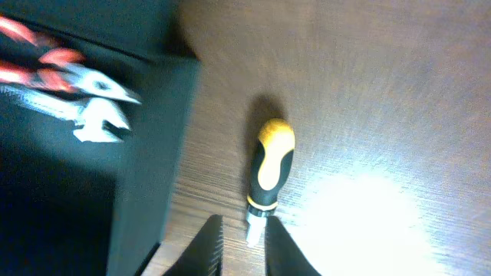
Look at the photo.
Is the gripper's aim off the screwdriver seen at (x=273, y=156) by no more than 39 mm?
yep
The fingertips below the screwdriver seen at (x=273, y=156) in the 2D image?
yep
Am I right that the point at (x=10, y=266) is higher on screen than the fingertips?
nope
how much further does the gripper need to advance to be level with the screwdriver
approx. 80 mm
